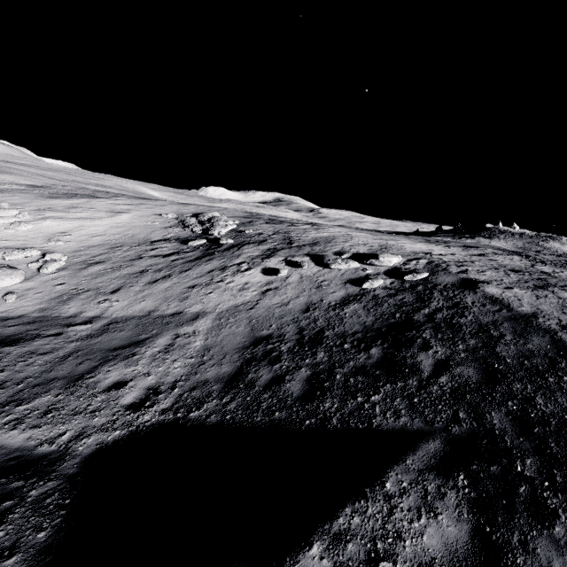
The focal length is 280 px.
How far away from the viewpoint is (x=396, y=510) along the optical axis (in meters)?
4.32

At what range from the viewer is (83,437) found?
621 centimetres

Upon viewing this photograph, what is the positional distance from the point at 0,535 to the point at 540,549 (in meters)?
7.80

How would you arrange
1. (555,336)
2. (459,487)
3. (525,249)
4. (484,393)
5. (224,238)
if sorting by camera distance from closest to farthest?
1. (459,487)
2. (484,393)
3. (555,336)
4. (224,238)
5. (525,249)

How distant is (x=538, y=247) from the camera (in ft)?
176

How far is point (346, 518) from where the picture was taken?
4.20 meters

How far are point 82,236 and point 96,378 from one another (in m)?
14.9

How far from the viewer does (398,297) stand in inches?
430

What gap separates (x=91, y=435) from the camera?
626 centimetres

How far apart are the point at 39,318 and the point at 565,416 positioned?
1633 cm

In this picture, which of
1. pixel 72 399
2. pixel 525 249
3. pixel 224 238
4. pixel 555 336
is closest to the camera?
pixel 72 399

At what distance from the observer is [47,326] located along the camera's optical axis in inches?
415

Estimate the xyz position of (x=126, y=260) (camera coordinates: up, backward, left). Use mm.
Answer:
(1313, -15859, 8797)

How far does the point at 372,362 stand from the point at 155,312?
858 cm

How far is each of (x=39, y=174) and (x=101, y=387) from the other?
95.9 meters

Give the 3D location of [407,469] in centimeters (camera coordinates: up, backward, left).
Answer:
(-323, -491, -215)

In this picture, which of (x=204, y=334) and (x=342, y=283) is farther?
(x=342, y=283)

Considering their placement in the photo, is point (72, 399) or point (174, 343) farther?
point (174, 343)

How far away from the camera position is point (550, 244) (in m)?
55.6

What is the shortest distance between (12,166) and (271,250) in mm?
100755

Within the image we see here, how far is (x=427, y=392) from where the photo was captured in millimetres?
6598

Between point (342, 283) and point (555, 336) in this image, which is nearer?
point (555, 336)

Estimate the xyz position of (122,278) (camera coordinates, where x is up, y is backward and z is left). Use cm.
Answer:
(24, -1403, 796)
